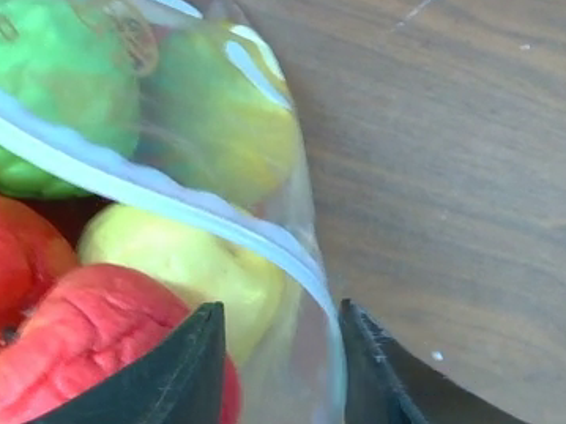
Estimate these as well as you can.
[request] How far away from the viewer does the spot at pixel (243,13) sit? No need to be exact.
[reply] Maybe 36 cm.
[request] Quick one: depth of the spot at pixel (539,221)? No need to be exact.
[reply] Close to 34 cm.
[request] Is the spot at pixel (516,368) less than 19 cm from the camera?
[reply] No.
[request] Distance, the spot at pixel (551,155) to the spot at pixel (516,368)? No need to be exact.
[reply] Around 12 cm, point to point.
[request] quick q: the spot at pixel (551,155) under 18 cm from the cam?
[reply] No.
